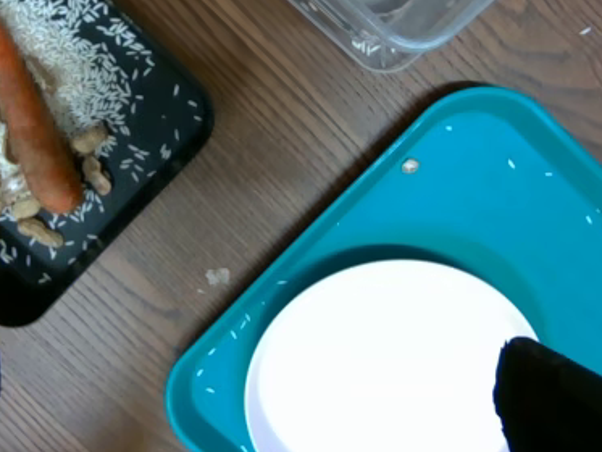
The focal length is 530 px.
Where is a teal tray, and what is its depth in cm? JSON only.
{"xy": [510, 210], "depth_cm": 31.8}
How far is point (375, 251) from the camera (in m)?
0.326
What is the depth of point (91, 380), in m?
0.354
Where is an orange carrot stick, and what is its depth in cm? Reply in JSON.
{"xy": [37, 146], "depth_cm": 29.9}
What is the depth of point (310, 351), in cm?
33.2
